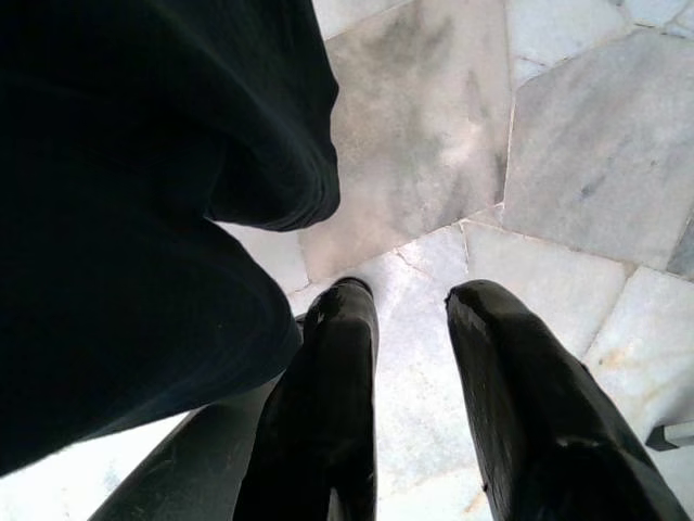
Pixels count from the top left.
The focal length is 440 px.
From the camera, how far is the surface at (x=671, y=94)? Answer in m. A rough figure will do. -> From where the picture was taken, the surface at (x=671, y=94) is about 0.62 meters away.
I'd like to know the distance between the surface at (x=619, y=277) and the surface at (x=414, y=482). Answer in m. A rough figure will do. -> The vector from the surface at (x=619, y=277) to the surface at (x=414, y=482) has a length of 0.43 meters.
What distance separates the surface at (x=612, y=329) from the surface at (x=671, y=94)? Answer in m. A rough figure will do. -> A string stretched from the surface at (x=612, y=329) to the surface at (x=671, y=94) would measure 0.35 meters.
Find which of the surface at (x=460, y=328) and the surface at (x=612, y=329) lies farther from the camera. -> Comparing the surface at (x=612, y=329) and the surface at (x=460, y=328), the more distant object is the surface at (x=612, y=329).
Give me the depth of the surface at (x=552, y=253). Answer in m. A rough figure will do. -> Seen from the camera, the surface at (x=552, y=253) lies at a depth of 0.64 meters.
